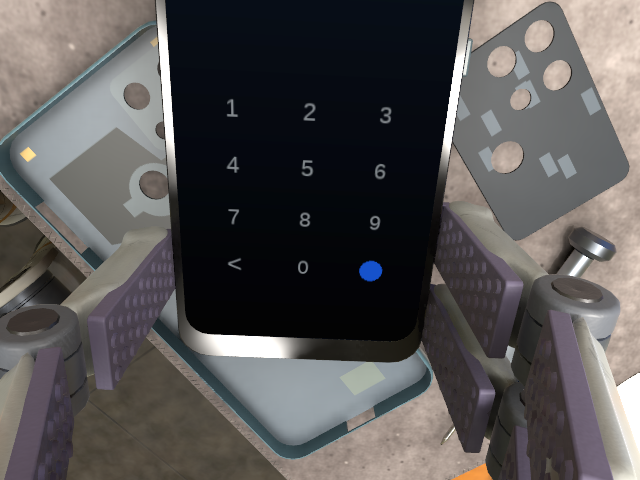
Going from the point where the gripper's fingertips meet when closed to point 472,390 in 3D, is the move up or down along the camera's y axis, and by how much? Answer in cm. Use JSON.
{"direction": "down", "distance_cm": 2.0}

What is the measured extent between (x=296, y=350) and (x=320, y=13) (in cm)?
9.4

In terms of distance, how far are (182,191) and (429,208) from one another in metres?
0.07

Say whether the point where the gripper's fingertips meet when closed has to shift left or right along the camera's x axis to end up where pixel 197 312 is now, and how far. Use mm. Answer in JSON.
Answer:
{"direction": "left", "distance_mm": 31}

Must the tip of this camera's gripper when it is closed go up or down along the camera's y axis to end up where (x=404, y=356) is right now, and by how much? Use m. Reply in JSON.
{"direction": "down", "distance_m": 0.023}

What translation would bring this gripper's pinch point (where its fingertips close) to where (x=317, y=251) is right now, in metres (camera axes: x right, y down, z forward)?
(0.004, -0.010, 0.005)

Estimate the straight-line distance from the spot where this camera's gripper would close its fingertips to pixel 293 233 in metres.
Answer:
0.01

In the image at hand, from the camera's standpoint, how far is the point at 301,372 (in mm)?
197

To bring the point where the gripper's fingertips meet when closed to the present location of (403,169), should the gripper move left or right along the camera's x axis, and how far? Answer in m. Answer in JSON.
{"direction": "right", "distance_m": 0.026}

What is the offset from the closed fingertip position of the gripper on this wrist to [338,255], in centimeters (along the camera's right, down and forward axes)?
(1.0, -0.9, 0.6)

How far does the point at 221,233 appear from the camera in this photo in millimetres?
133

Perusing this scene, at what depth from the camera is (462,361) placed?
113mm

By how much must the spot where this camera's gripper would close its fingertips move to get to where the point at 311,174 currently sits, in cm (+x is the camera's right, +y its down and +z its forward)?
(0.2, -3.0, -0.3)

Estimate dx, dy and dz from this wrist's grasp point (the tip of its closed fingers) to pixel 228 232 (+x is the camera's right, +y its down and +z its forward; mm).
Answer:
(-21, -15, 3)

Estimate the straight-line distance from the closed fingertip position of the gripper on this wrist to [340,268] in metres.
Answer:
0.01

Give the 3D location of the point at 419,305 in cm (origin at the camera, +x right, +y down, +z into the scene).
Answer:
(2.9, 1.9, 14.2)

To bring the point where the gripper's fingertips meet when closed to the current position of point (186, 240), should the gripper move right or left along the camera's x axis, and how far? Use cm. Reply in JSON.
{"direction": "left", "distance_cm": 3.2}

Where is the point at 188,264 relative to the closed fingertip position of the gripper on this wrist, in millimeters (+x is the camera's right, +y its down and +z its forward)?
(-32, -6, 7)

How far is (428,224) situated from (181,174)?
67 millimetres

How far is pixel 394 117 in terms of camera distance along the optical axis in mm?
121
